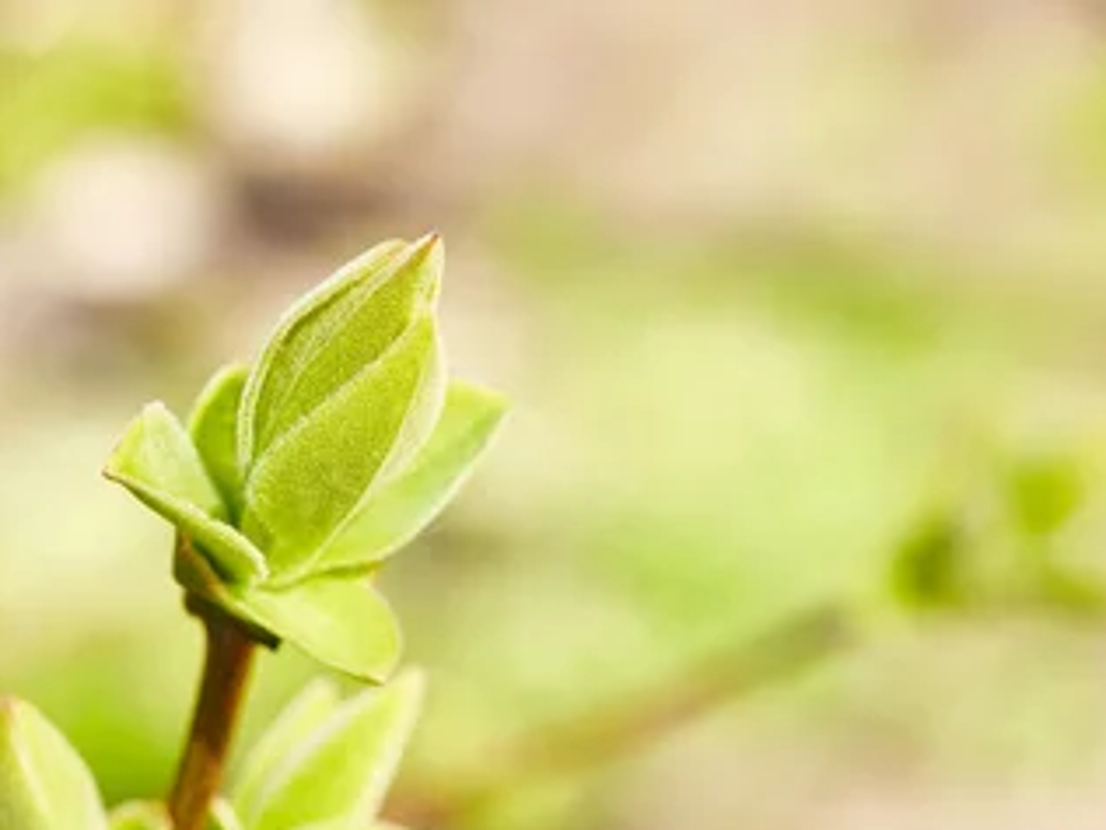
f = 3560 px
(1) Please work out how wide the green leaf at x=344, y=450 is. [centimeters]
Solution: 0.9 centimeters
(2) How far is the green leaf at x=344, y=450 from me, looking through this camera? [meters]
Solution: 0.213 meters
